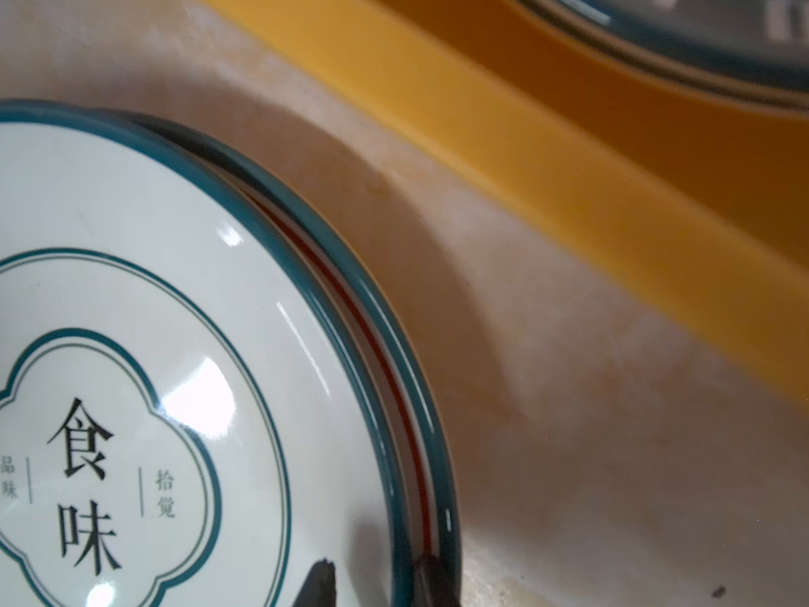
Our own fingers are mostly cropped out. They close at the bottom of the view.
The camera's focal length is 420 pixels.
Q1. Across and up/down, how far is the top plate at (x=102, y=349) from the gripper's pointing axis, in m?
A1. To line the gripper up with the top plate at (x=102, y=349) in its own frame, it should move 0.075 metres left and 0.033 metres up.

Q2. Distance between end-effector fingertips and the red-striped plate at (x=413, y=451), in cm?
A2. Distance is 3.0 centimetres.

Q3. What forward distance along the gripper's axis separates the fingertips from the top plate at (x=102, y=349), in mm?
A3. Around 44 millimetres to go.

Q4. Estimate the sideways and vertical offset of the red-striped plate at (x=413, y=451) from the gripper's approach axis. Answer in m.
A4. Move the gripper 0.010 metres right and 0.027 metres up.

